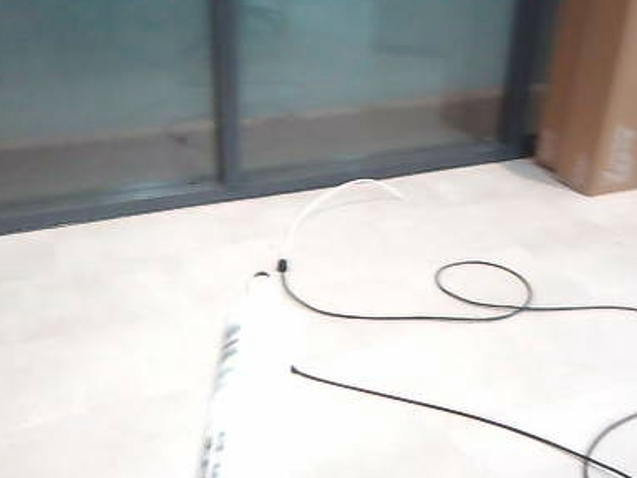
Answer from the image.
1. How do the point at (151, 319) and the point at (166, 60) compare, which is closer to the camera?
The point at (151, 319).
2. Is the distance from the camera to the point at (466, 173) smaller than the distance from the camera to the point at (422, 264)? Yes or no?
No.
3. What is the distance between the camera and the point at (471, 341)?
171 centimetres.
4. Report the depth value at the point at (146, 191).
218 centimetres.
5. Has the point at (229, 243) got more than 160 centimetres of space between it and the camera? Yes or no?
Yes.
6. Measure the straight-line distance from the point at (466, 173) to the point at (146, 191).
114 centimetres.
